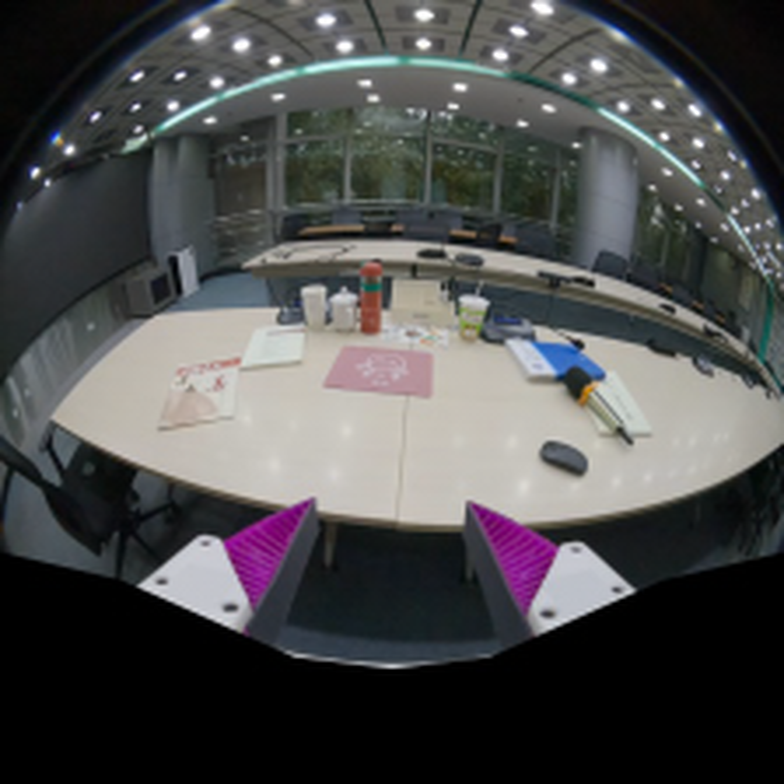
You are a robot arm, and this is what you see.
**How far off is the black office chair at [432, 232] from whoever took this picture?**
~2755 mm

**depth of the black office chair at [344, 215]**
~4147 mm

